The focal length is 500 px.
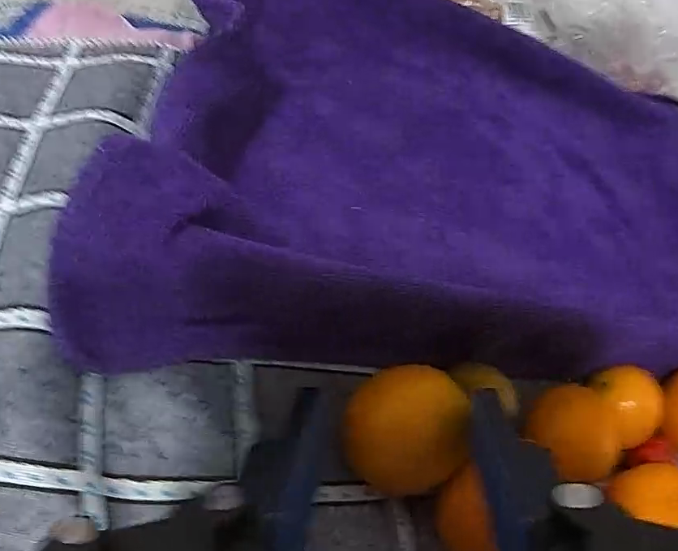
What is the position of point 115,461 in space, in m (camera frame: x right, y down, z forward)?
(-0.055, 0.044, 0.107)

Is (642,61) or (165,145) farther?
(642,61)

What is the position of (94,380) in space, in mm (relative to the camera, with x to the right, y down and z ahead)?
(-63, 26, 116)

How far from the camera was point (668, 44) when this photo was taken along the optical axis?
285 millimetres

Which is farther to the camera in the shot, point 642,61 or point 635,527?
point 642,61

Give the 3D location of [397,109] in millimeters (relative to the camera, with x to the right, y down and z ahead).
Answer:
(26, -78, 224)

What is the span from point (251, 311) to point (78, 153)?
8.5cm

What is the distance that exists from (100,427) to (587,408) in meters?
0.140

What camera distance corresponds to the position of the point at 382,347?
0.138 metres

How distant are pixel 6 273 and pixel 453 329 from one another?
128 mm

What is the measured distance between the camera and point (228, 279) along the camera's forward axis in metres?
0.110

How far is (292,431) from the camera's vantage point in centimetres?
9.9

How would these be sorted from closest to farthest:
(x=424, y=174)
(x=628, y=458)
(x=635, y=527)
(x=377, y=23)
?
(x=635, y=527) → (x=628, y=458) → (x=424, y=174) → (x=377, y=23)

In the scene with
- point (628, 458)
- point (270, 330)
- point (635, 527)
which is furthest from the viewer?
point (628, 458)

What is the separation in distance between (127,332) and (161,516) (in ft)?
0.146

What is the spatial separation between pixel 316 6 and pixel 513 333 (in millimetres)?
187

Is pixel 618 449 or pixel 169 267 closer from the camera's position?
pixel 169 267

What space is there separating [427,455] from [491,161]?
16.0cm

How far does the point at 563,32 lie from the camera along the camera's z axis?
0.302m

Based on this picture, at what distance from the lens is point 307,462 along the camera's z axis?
0.092 m

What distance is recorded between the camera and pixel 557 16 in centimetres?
29.3

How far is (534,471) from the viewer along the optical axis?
0.082 m

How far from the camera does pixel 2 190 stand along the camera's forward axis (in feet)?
0.434
